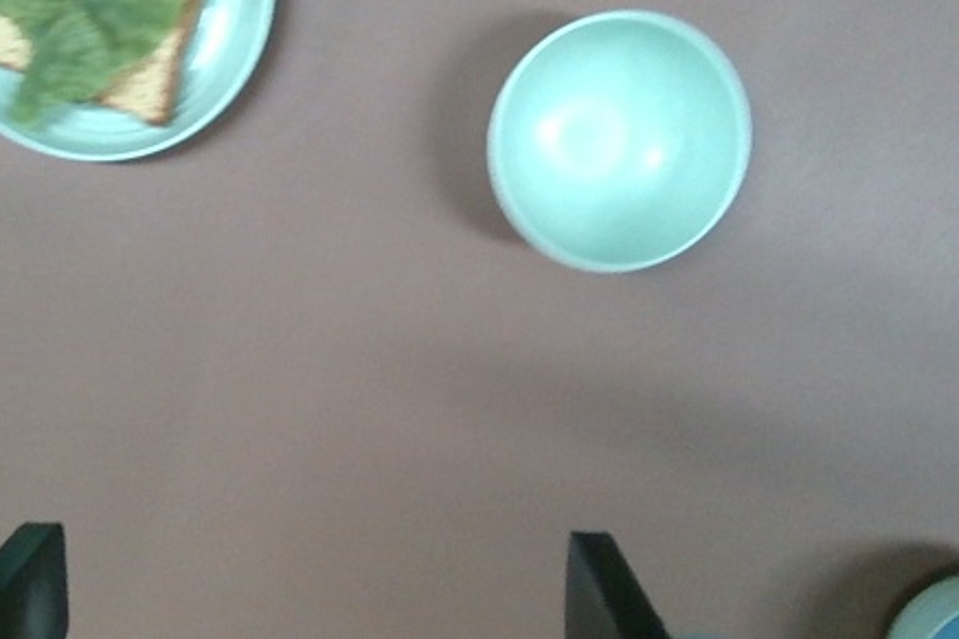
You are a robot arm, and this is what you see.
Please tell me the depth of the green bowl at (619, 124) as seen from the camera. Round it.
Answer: 0.49 m.
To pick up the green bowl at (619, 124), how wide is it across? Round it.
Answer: 0.14 m.
